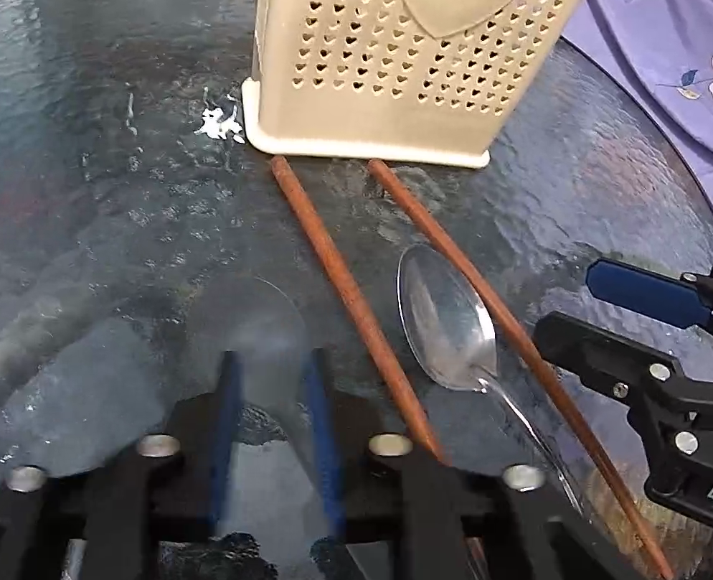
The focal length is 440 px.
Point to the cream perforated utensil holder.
(x=414, y=3)
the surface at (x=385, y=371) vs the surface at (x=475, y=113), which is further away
The surface at (x=475, y=113)
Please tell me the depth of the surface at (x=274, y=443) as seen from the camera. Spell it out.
Thirteen centimetres
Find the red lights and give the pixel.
Not in view
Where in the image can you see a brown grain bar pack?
Not in this picture
